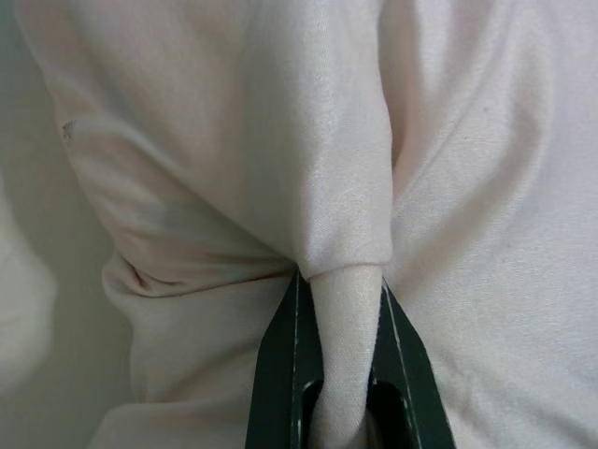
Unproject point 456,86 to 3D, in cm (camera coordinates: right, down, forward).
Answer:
(3.8, -3.4, 9.3)

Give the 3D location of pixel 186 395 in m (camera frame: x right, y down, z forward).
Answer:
(-0.031, 0.046, 0.103)

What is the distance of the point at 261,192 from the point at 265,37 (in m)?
0.031

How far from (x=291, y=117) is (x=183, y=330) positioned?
0.068 m

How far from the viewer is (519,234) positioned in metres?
0.098

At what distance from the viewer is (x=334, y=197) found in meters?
0.069

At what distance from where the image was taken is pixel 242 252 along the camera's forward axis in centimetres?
9.9

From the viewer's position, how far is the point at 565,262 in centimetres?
10.2

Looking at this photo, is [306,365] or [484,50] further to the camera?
[484,50]

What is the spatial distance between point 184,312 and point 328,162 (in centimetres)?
6.5

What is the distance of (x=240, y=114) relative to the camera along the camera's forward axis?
3.23 inches

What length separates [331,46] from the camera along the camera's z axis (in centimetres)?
7.1

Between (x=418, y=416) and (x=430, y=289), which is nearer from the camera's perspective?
(x=418, y=416)

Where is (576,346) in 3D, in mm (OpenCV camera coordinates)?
(71, 32, 99)

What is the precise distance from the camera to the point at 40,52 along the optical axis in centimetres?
9.8

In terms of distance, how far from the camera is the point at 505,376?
0.296 ft

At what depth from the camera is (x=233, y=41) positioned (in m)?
0.077

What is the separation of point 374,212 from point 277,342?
3.0 cm

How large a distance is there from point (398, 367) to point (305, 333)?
1.8 cm

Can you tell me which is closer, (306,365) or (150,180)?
(306,365)
